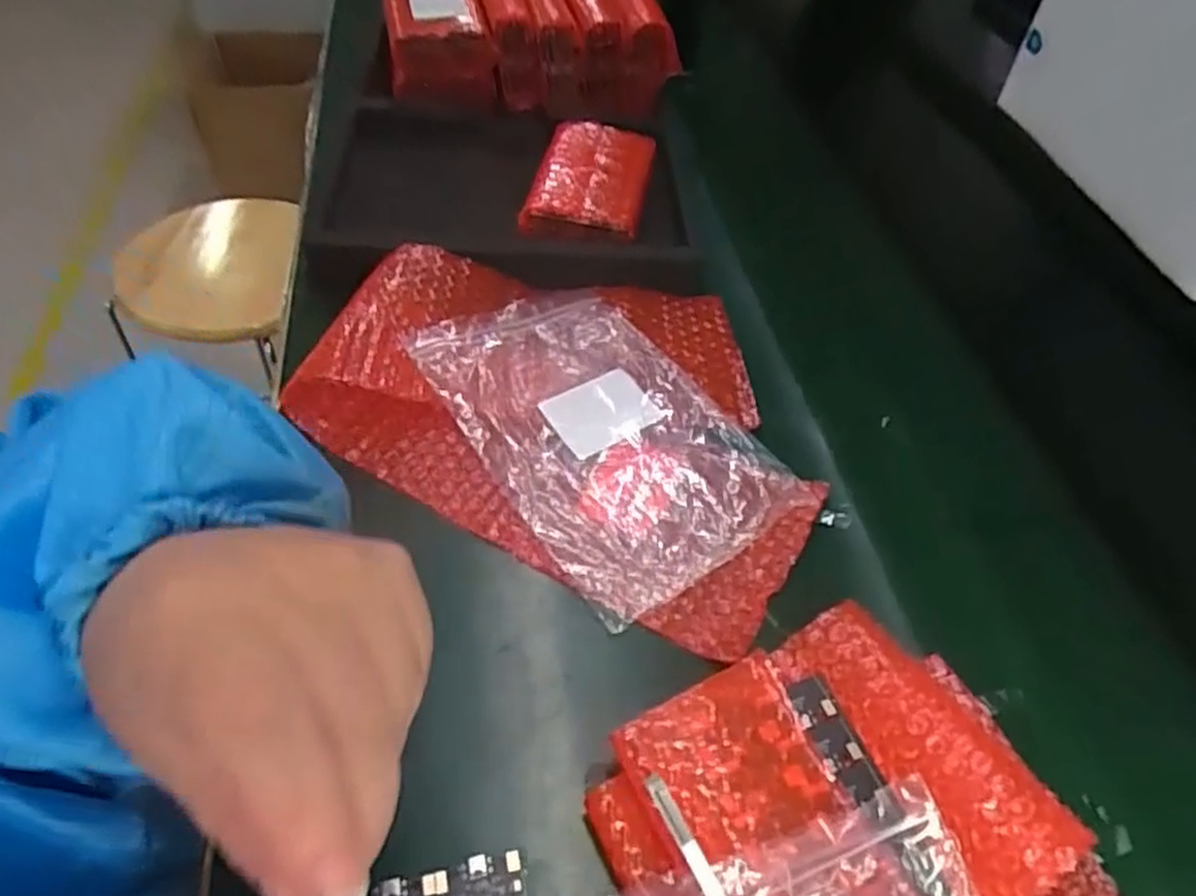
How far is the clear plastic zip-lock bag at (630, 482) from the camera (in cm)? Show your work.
Edges: (509, 304), (711, 574)
True size ≈ 21.4 cm
Size in pixels = √((711 - 509)² + (574 - 304)²) = 337 px
Focal length ≈ 770 px
Distance from the camera = focal length × true size / size in pixels = 770 × 21.4 / 337 = 48.9 cm
